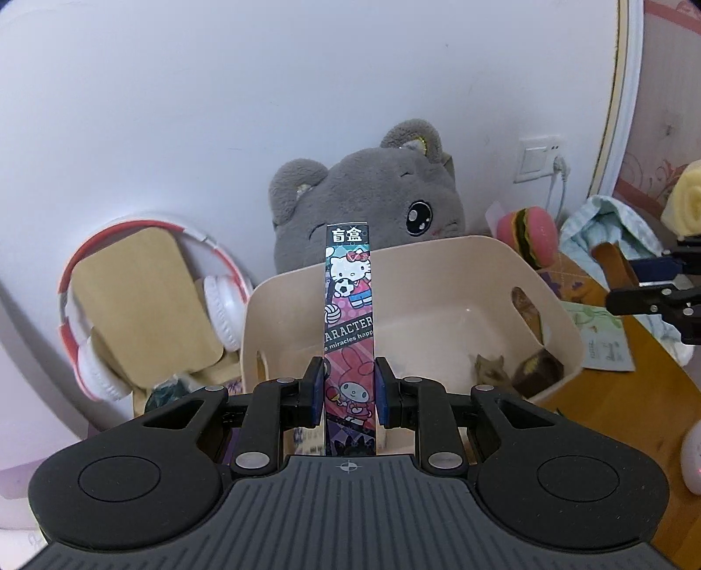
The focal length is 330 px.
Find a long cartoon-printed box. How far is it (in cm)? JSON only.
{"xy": [349, 347], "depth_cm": 13.8}
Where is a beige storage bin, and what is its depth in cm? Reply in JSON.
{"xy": [444, 307], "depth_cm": 41.2}
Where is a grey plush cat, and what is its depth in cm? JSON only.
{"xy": [398, 187], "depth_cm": 33.2}
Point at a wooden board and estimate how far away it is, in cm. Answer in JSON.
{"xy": [137, 293], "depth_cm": 27.5}
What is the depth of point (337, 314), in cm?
14.3
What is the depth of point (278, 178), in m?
0.293
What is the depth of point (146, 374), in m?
0.314
